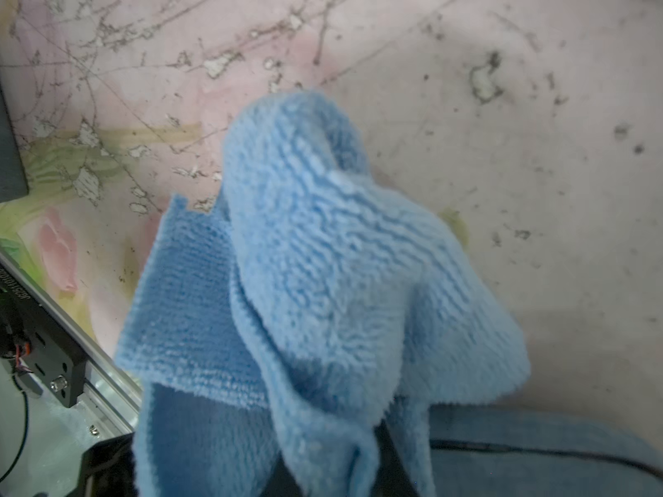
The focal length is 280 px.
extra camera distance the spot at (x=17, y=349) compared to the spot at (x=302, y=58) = 5.5 inches
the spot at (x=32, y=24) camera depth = 6.2 inches
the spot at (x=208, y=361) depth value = 3.0 inches
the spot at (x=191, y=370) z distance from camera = 2.9 inches
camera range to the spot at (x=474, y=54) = 3.4 inches
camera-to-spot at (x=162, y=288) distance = 3.0 inches
